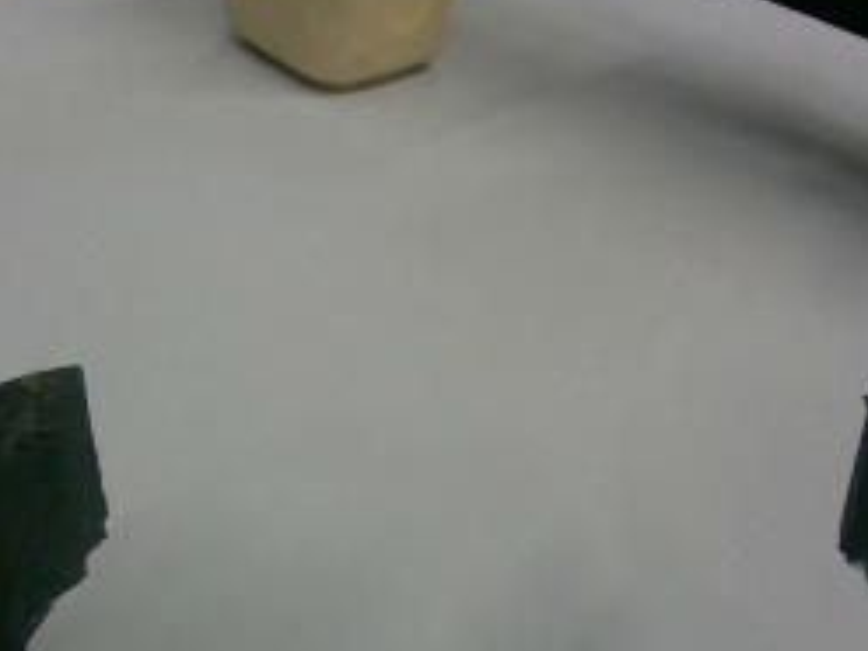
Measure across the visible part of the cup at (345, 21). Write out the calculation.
True size: about 9.7 cm
Opposite edges: (229, 21), (446, 21)
Apparent size = 446 - 229 = 217 px
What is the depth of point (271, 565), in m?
0.168
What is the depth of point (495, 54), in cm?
39.0
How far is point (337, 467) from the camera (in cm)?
19.0
